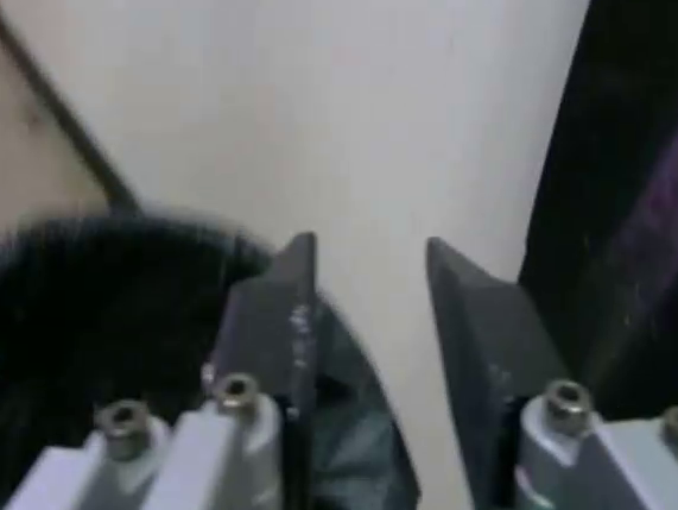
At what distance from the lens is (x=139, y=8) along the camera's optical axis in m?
0.966

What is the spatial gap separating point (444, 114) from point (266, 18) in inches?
11.33

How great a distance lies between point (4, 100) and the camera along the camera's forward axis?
4.173 ft

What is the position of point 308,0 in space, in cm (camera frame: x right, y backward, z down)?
(-3.7, -67.8, -22.6)

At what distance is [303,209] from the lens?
29.28 inches

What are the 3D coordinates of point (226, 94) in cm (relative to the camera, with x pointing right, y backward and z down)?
(-16.2, -82.4, -17.3)

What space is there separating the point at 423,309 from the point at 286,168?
0.792 feet

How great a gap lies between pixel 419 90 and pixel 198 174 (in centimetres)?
44.9

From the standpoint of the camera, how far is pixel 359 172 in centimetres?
66.4

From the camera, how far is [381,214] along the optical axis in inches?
25.56

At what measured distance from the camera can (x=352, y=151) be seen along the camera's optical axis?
66.6 cm

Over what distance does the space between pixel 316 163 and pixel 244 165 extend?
0.153 m

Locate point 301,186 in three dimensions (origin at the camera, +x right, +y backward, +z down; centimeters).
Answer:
(-4.9, -74.0, -6.6)

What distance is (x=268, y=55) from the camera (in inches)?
29.33

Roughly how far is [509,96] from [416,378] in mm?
259

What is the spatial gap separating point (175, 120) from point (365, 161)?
418 millimetres

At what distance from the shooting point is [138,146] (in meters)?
1.043

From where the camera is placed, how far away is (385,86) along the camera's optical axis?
24.23 inches
